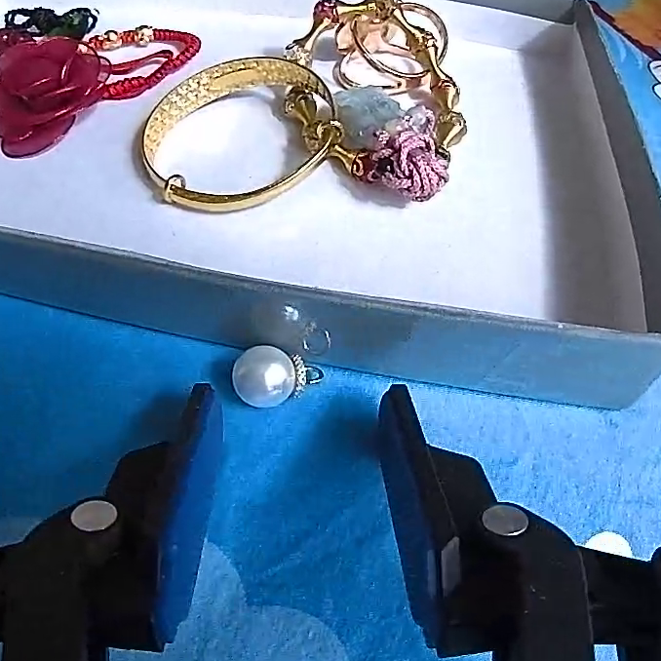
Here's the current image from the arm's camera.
Operator: Judging by the image, how wide do you think the pearl at (260, 373) is? Tell me briefly.
Robot: About 0.5 inches across.
Operator: Give the depth of the pearl at (260, 373) relative to the camera. Tell me briefly.
Robot: Depth: 5.0 inches.
Operator: How far is the shallow white-lined tray at (526, 233) from me, looking through this camera? Tell me briefly.
Robot: The shallow white-lined tray at (526, 233) sits about 6.5 inches away.
Operator: Length of the straight line joining the pearl at (260, 373) and the shallow white-lined tray at (526, 233)? Tell me briefly.
Robot: ~3.5 inches
